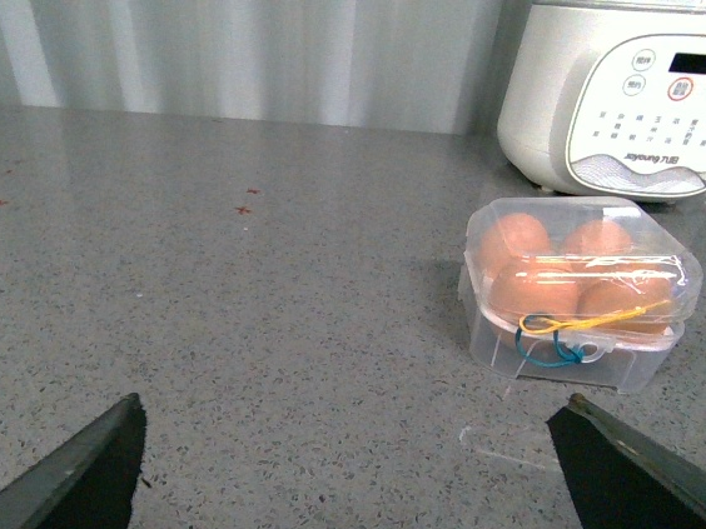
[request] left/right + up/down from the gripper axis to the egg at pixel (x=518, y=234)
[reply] right: 0.112 m, then down: 0.035 m
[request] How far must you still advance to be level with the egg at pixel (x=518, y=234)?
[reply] approx. 0.185 m
